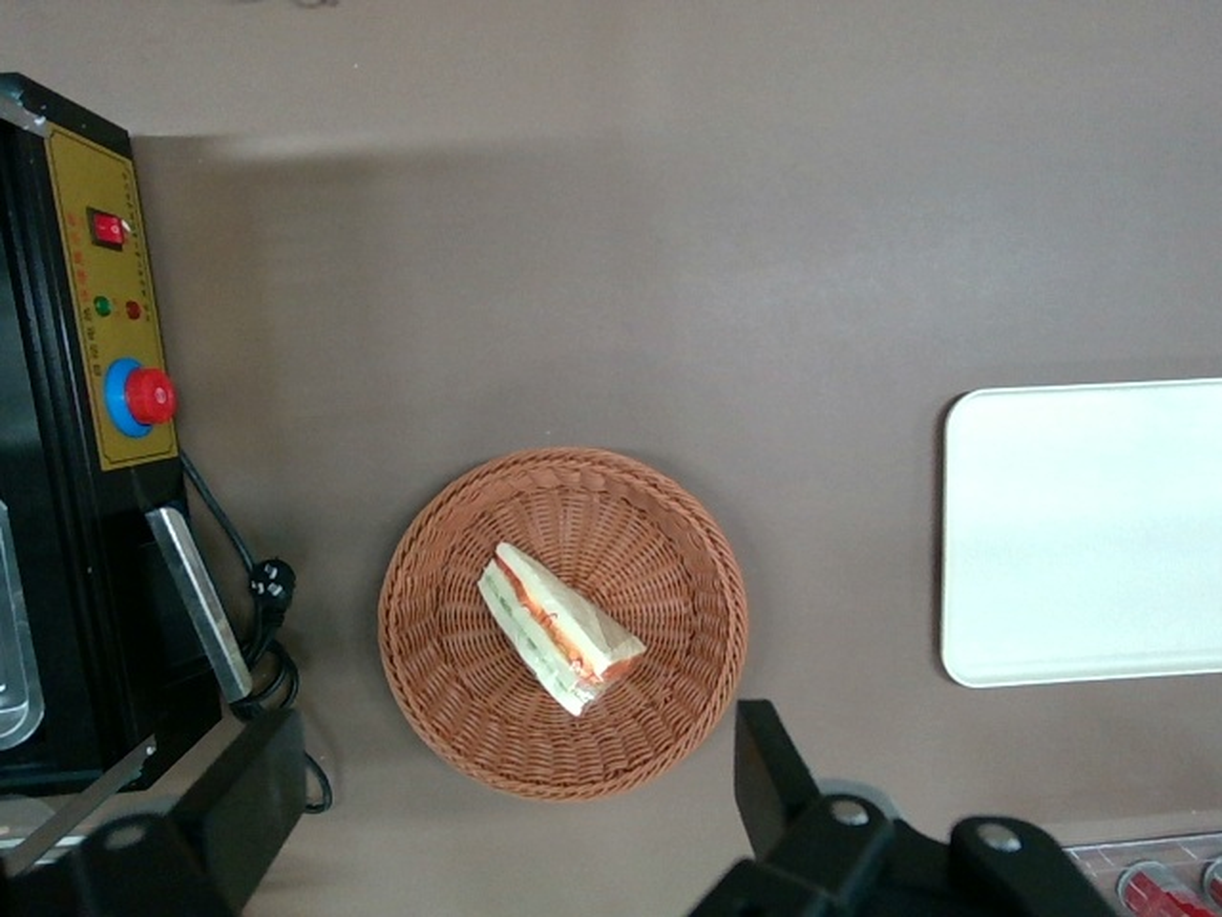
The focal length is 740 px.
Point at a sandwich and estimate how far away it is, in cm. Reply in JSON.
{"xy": [558, 627], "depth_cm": 54.4}
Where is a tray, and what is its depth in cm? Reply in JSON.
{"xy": [1079, 537], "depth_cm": 64.6}
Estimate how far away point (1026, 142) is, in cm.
60.4
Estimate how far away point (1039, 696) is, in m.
0.667
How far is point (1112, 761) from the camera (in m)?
0.678
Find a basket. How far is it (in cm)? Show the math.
Position in the image: (430, 660)
Edge pixels: (379, 624), (747, 624)
Size in pixels = 747 - 379 = 368 px
True size ≈ 29.3 cm
Depth = focal length · true size / size in pixels = 740 · 29.3 / 368 = 58.9 cm
